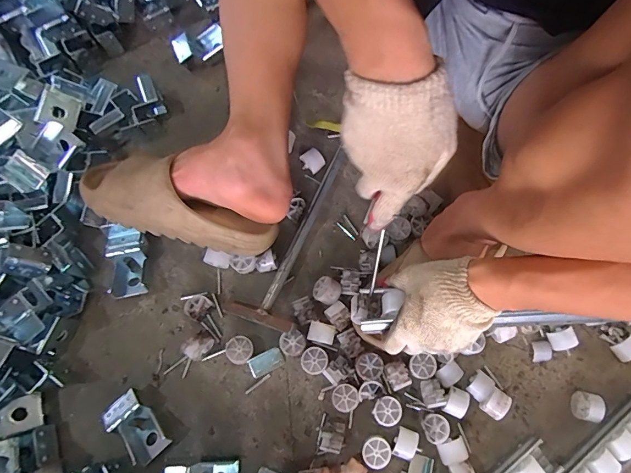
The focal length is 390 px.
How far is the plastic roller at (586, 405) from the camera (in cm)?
50.7
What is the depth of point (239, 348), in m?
0.503
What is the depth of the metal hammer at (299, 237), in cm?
55.4
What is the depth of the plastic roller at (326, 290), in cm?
52.9
